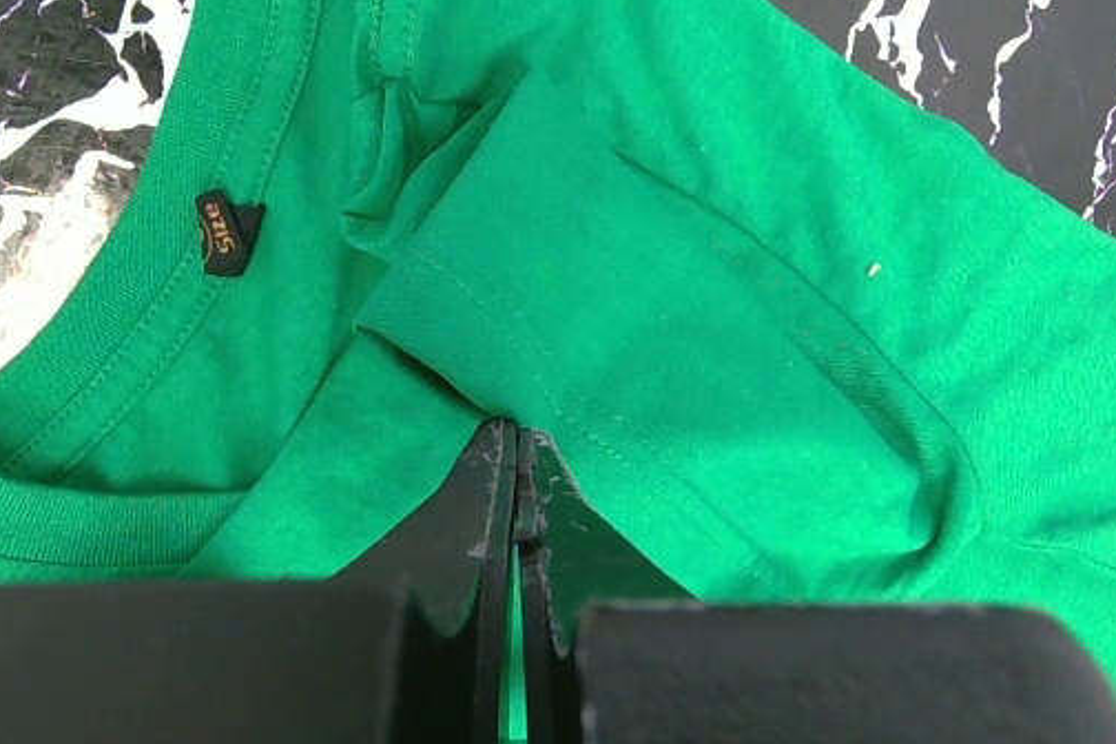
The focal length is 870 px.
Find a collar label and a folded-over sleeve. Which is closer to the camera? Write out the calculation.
Collar label: pixel (226, 226), depth ≈ 18.3 cm
Folded-over sleeve: pixel (707, 204), depth ≈ 21.6 cm
Depths: 18.3 < 21.6
Closer to the camera: collar label
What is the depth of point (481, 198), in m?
0.182
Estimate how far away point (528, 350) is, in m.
0.189
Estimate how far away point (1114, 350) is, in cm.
25.2
